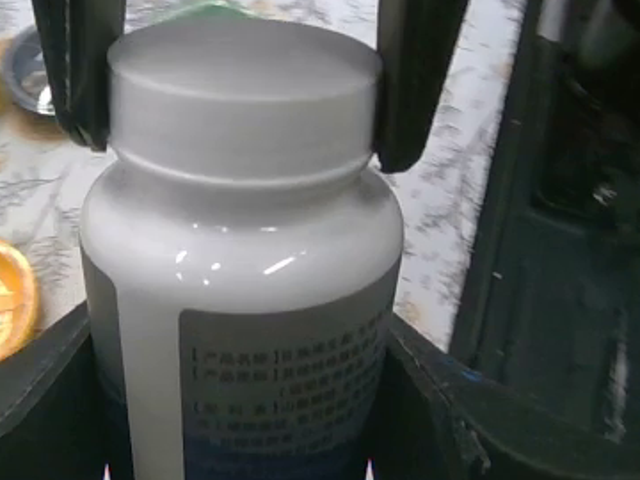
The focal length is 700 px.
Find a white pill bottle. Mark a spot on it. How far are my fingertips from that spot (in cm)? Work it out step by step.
Where the fingertips would meet: at (240, 316), depth ~ 14.9 cm
White pill bottle: at (244, 230), depth ~ 9.1 cm
Forward = object depth - fingertip depth = 9.1 - 14.9 = -5.8 cm
Right of the fingertips ~ 0.1 cm
Down from the fingertips ~ -1.8 cm
Straight-line distance = sqrt(forward**2 + right**2 + down**2) = sqrt((-5.8)**2 + 0.1**2 + (-1.8)**2) = 6.1 cm
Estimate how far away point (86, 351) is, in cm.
11.6
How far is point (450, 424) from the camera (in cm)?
8.3
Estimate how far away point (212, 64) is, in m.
0.092
